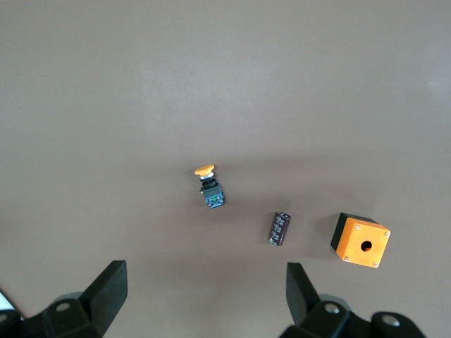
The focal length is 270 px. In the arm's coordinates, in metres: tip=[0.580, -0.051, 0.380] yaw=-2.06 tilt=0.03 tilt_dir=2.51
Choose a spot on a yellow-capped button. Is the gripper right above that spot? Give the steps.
Yellow-capped button: pixel (204, 170)
Spot straight below the gripper: (220, 171)
Error right in the picture ≈ -0.028 m
Error up in the picture ≈ 0.006 m
Picture right, in the arm's axes = (cos(yaw), sin(yaw)) = (cos(-2.06), sin(-2.06)) = (-0.470, -0.883)
Picture up, in the arm's axes = (-sin(yaw), cos(yaw)) = (0.883, -0.470)
Move = error right * picture right + error up * picture up = -0.028 * (-0.470, -0.883) + 0.006 * (0.883, -0.470) = (0.018, 0.022) m
Goal = tip + move = (0.580, -0.051) + (0.018, 0.022) = (0.598, -0.029) m
Distance to move = sqrt(0.018^2 + 0.022^2) = 0.028 m
Lined up (within 0.02 m)? 0.028 >= 0.02, so no
